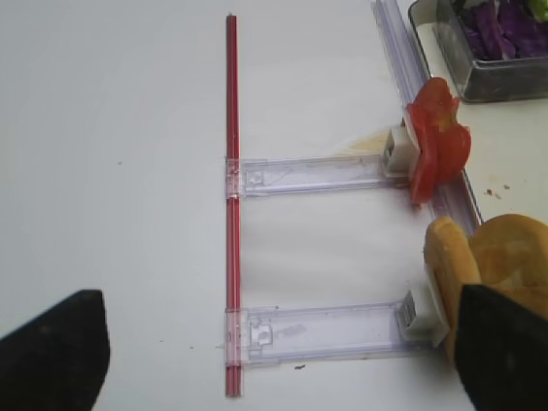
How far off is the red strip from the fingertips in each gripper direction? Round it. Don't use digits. Three centimetres left, fifteen centimetres down, sixteen centimetres forward.
